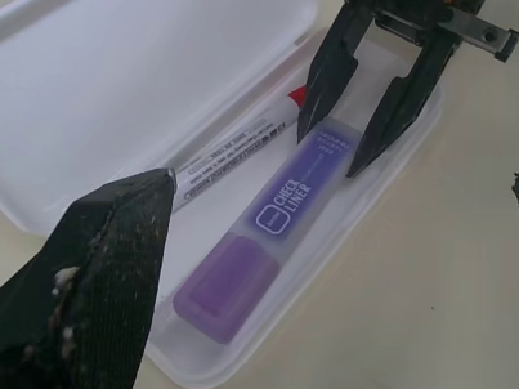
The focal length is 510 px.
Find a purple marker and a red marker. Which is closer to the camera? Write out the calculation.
Purple marker: at (228, 284), depth ≈ 21.8 cm
Red marker: at (214, 162), depth ≈ 26.5 cm
Compare the depths: 21.8 < 26.5
Closer to the camera: purple marker
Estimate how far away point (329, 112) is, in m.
0.277
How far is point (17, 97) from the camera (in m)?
0.215
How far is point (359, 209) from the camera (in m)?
0.252
